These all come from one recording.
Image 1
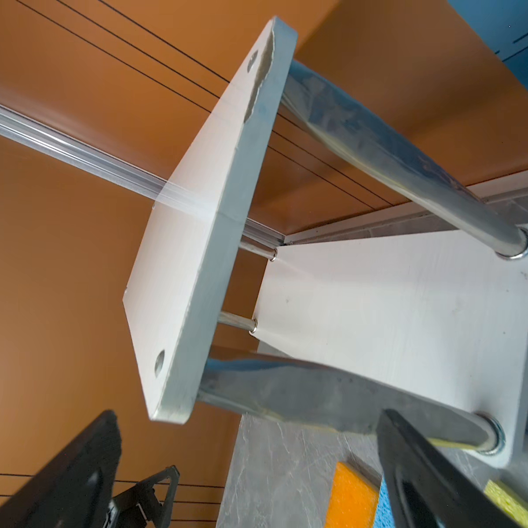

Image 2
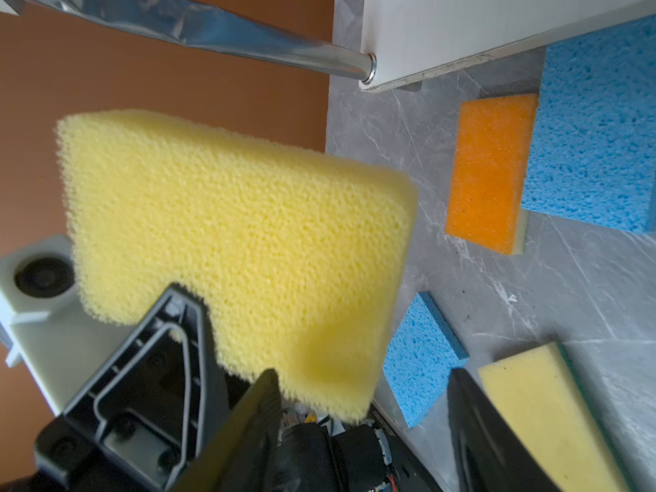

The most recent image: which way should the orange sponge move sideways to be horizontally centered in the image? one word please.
left
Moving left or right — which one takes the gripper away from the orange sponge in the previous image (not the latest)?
left
